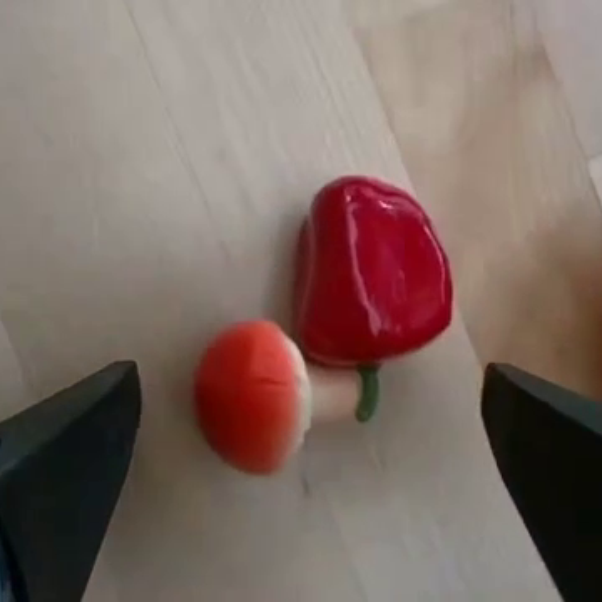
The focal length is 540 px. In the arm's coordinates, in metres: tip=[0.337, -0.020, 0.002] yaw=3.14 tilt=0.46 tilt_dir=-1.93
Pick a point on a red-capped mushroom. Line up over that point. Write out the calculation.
Red-capped mushroom: at (258, 397)
Spot straight below the gripper: (310, 392)
Gap right in the picture ≈ -0.013 m
Gap up in the picture ≈ 0.000 m
Picture right, in the arm's axes = (cos(yaw), sin(yaw)) = (cos(3.14), sin(3.14)) = (-1.000, 0.002)
Picture up, in the arm's axes = (-sin(yaw), cos(yaw)) = (-0.002, -1.000)
Move = gap right · picture right + gap up · picture up = -0.013 · (-1.000, 0.002) + 0.000 · (-0.002, -1.000) = (0.013, 0.000) m
Goal = tip + move = (0.337, -0.020) + (0.013, 0.000) = (0.350, -0.020) m
Distance to move = √(0.013² + 0.000²) = 0.013 m
Lined up before moving (within 0.02 m)? 0.013 < 0.02, so yes
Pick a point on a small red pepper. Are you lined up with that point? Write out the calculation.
Small red pepper: at (373, 273)
Spot straight below the gripper: (310, 392)
Gap right in the picture ≈ 0.009 m
Gap up in the picture ≈ 0.023 m
Picture right, in the arm's axes = (cos(yaw), sin(yaw)) = (cos(3.14), sin(3.14)) = (-1.000, 0.002)
Picture up, in the arm's axes = (-sin(yaw), cos(yaw)) = (-0.002, -1.000)
Move = gap right · picture right + gap up · picture up = 0.009 · (-1.000, 0.002) + 0.023 · (-0.002, -1.000) = (-0.009, -0.023) m
Goal = tip + move = (0.337, -0.020) + (-0.009, -0.023) = (0.328, -0.043) m
Distance to move = √((-0.009)² + (-0.023)²) = 0.025 m
Lined up (within 0.02 m)? 0.025 ≥ 0.02, so no
